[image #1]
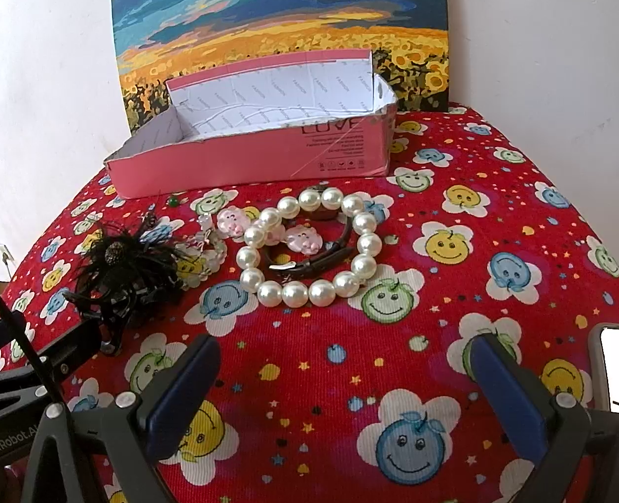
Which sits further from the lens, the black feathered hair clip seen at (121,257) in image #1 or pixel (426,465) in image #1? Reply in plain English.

The black feathered hair clip seen at (121,257) in image #1 sits farther back.

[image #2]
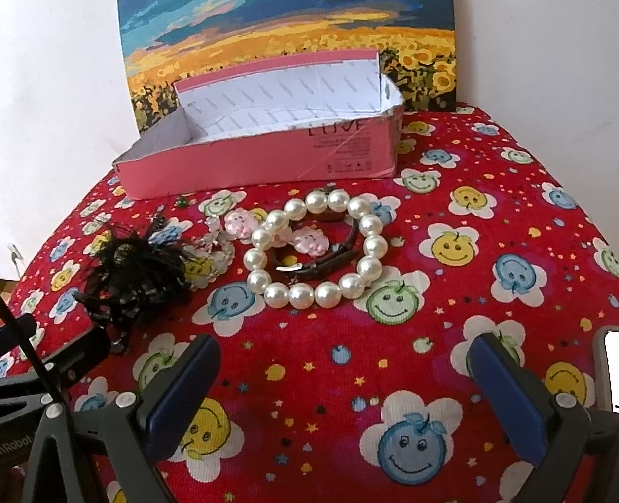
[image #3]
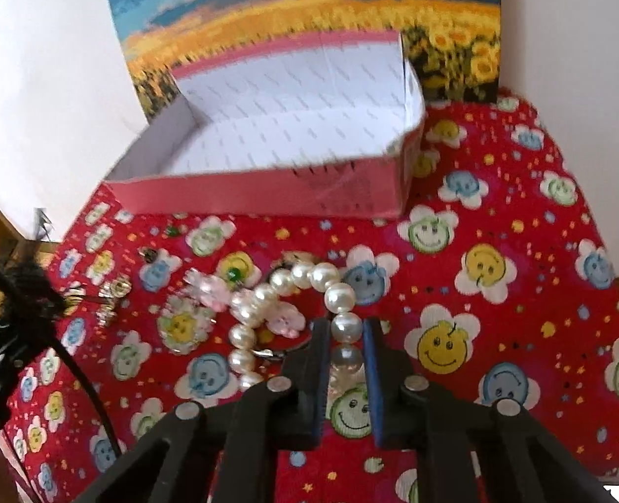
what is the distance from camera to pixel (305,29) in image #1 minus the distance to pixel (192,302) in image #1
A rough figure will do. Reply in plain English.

Around 149 mm deeper.

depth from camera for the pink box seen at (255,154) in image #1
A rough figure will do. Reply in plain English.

Its depth is about 226 mm.

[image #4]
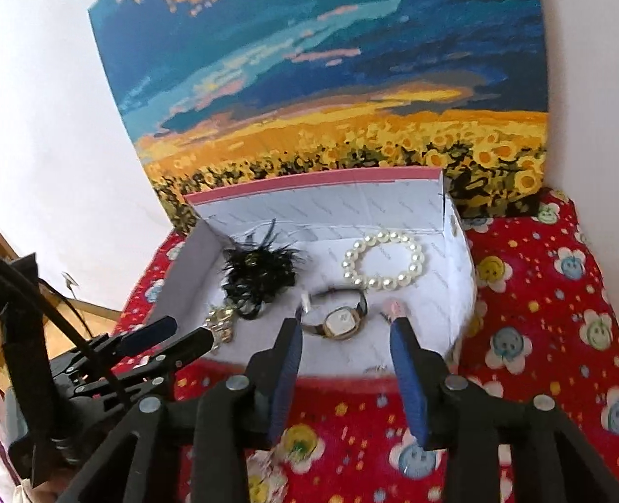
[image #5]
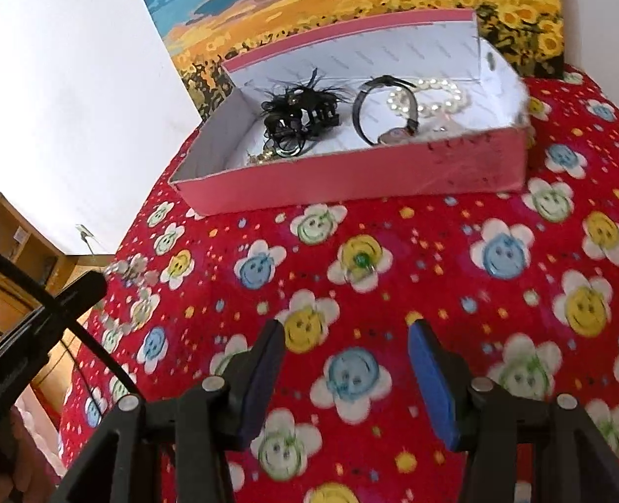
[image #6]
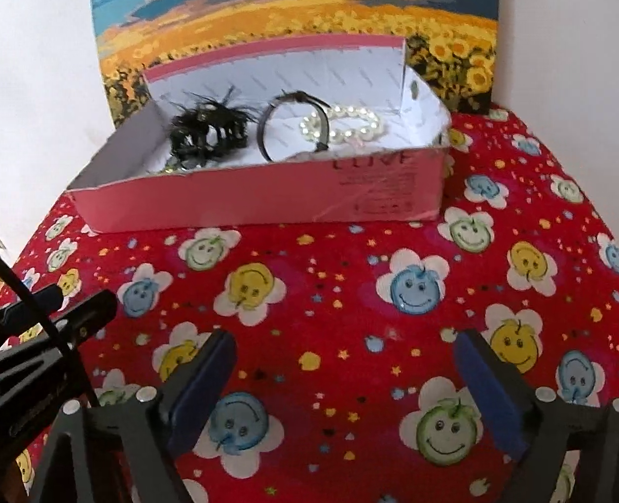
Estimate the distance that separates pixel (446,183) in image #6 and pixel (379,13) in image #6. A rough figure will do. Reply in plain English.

It's about 197 mm.

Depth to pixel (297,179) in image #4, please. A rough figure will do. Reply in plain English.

Estimated at 274 mm.

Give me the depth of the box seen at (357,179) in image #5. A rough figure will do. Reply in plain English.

It's 190 mm away.

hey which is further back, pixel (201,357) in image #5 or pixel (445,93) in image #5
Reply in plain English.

Pixel (445,93) in image #5 is more distant.

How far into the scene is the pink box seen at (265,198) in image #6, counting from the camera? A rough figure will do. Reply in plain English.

I'd say 171 mm.

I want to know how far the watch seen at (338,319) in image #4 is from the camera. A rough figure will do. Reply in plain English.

Its depth is about 253 mm.

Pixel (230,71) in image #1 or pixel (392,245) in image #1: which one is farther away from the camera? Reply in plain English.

The more distant is pixel (230,71) in image #1.

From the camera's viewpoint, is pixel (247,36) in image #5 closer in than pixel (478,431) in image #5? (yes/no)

No.

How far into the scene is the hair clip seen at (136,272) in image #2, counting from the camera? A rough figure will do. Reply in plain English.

Depth: 149 mm.

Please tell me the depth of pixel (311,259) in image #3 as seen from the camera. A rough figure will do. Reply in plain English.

Pixel (311,259) in image #3 sits about 187 mm away.

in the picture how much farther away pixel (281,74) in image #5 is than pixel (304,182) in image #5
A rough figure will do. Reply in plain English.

Pixel (281,74) in image #5 sits 94 mm further back.

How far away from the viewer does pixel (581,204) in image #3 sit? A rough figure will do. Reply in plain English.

I'd say 161 mm.

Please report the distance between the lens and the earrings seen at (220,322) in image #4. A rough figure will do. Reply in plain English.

288 mm.

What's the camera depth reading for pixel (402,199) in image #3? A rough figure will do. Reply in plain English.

The camera is 184 mm from pixel (402,199) in image #3.

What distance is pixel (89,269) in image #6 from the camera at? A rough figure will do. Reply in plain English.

It's roughly 187 mm from the lens.

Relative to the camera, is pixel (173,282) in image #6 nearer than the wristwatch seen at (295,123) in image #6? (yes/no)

Yes.

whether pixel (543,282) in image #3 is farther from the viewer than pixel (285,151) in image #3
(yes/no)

No.

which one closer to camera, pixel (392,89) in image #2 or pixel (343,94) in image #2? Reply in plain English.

Pixel (392,89) in image #2 is nearer.

